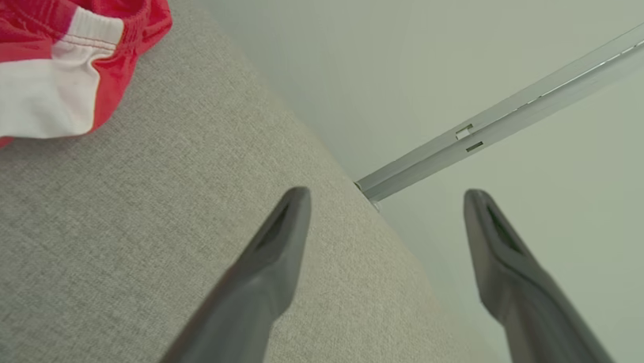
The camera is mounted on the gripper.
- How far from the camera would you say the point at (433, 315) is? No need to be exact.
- 48 centimeters
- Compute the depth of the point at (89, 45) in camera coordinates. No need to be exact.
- 19 centimeters
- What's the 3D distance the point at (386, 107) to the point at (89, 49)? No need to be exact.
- 58 centimeters
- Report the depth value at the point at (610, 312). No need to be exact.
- 90 centimeters
